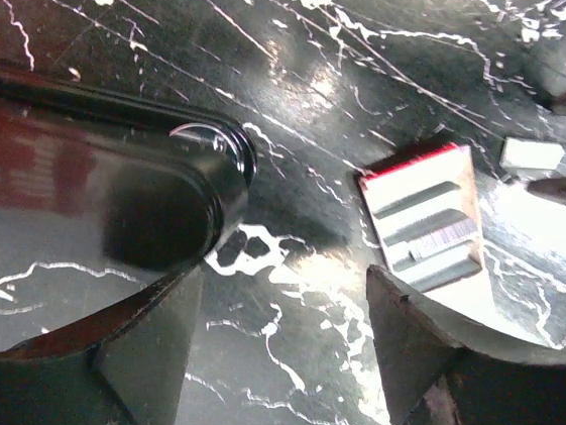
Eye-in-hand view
- When you look at this photo, can you tell me which of the two, the point at <108, 398> or the point at <9, 299>, is positioned farther away from the camera that took it?
A) the point at <9, 299>
B) the point at <108, 398>
- A) the point at <9, 299>
- Compute the depth of the point at <552, 315> in camera coordinates.
A) 5.1 inches
B) 7.7 inches
- B) 7.7 inches
- Seen from the camera, which is farther off, the point at <318, 279> or the point at <77, 416>?
A) the point at <77, 416>
B) the point at <318, 279>
- B) the point at <318, 279>
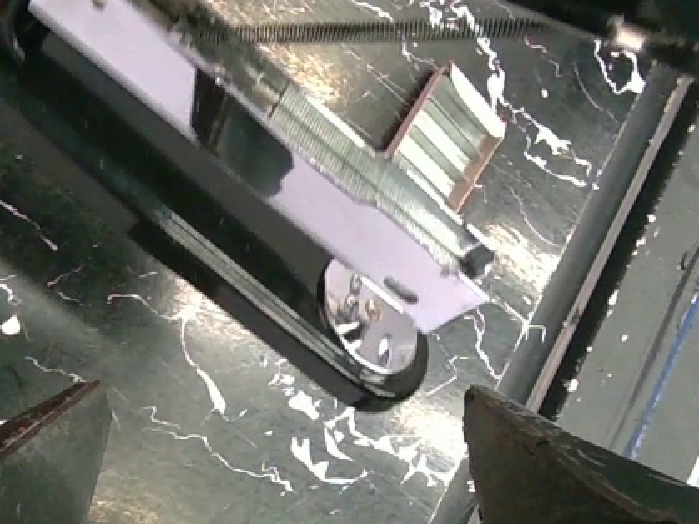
- When you look at this photo, can you tell me which of the two, the point at <234, 60> or the point at <651, 136>, is positioned farther away from the camera that took it?
A) the point at <234, 60>
B) the point at <651, 136>
- B) the point at <651, 136>
- Compute the depth of the point at <641, 389> in camera coordinates.
A) 8.6 inches
B) 14.2 inches
- B) 14.2 inches
- Seen from the camera, which is farther off, the point at <366, 64> or the point at <234, 114>?
A) the point at <366, 64>
B) the point at <234, 114>
- A) the point at <366, 64>
